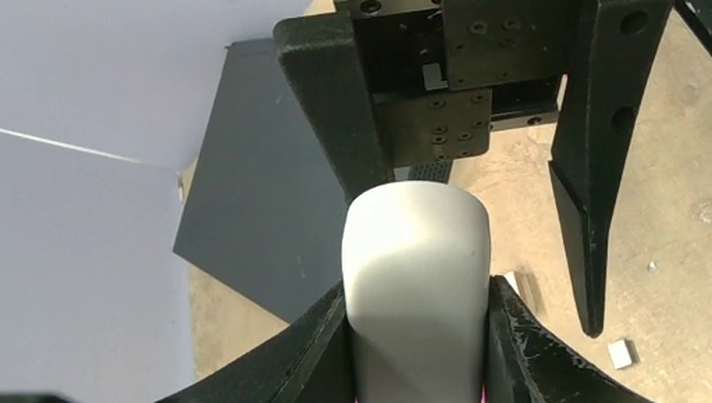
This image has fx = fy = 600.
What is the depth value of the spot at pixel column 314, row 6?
around 76.3 centimeters
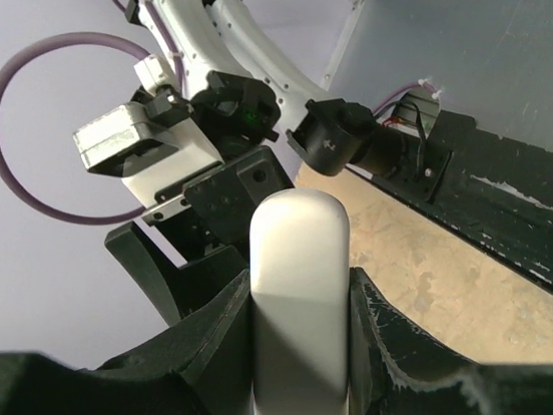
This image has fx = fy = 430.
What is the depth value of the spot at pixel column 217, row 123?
around 37.5 centimeters
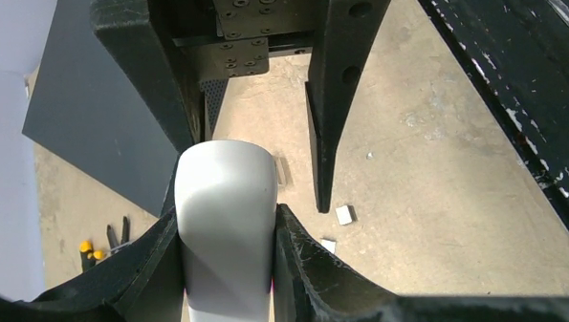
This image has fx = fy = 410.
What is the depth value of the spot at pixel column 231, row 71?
around 21.4 centimeters
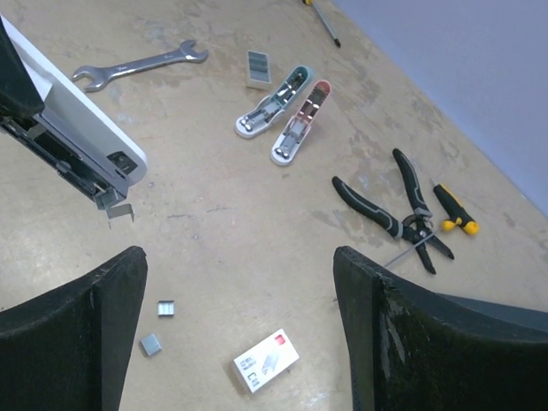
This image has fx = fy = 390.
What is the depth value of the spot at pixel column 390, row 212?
around 48.9 centimeters
